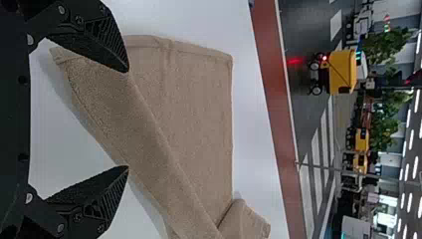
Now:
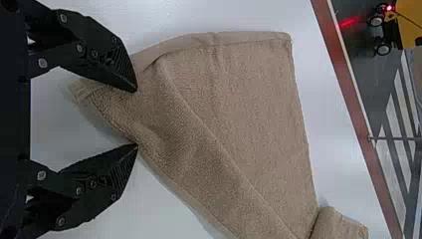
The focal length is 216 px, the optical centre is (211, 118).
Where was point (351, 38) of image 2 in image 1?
[294, 75]
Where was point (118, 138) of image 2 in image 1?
[74, 104]
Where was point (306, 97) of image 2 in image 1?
[237, 108]
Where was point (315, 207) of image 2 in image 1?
[229, 198]
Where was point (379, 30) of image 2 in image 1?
[316, 74]
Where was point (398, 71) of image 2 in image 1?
[325, 110]
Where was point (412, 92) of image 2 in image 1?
[332, 130]
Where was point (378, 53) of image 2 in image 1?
[312, 92]
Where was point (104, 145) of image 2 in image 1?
[63, 105]
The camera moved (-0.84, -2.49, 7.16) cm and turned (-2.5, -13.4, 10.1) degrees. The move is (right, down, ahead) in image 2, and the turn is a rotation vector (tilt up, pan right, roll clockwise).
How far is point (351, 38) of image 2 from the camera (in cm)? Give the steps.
Match in image 1: (294, 75)
Lens distortion: small
With the camera's turn undone = (294, 75) rotated by (2.5, 13.4, -10.1) degrees = (349, 38)
Disparity in x = 349 − 351 = -2 px, too small to triangulate
Depth by eye ≈ 296.3 cm
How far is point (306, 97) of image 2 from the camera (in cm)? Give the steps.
Match in image 1: (237, 108)
Lens distortion: small
With the camera's turn undone = (237, 108) rotated by (2.5, 13.4, -10.1) degrees = (287, 88)
Disparity in x = 287 − 306 = -19 px
Pixels from centre = 287 − 211 = 76 px
Depth = (focal length × move right − pixels from centre × move ahead) / disparity = (216 × (-0.84) − 76 × 7.16) / (-19) = (-181.44 − 544.16) / (-19) = -725.6 / (-19) = 38.2 cm
